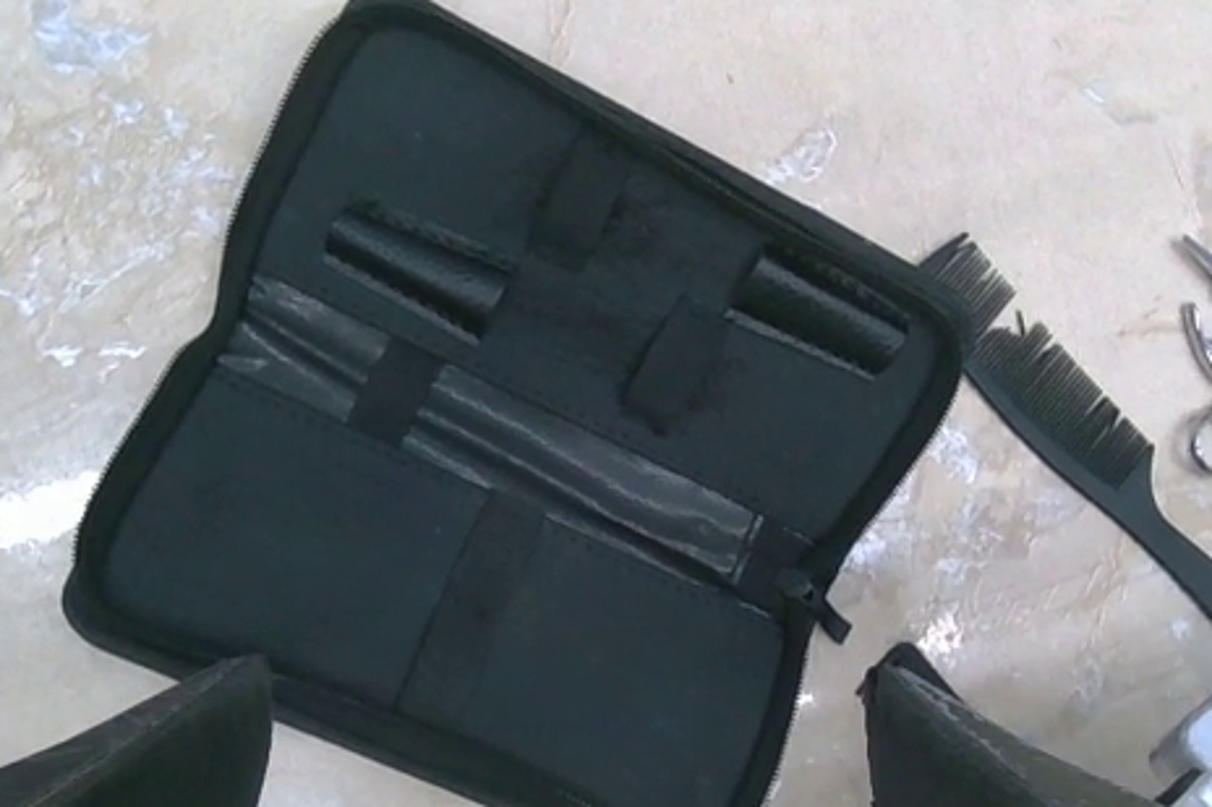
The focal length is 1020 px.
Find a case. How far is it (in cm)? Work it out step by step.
Position in the image: (531, 434)
Endpoints: (376, 757), (674, 135)
Apparent span = √((674 - 376)² + (757 - 135)²) = 690 px
Actual span ≈ 20.6 cm
Depth = focal length · actual span / apparent span = 1020 · 20.6 / 690 = 30.5 cm
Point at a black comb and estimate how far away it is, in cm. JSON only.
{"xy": [1025, 372], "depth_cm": 36.7}
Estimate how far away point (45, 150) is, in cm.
30.6
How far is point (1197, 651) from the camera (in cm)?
38.3
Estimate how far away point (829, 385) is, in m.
0.332
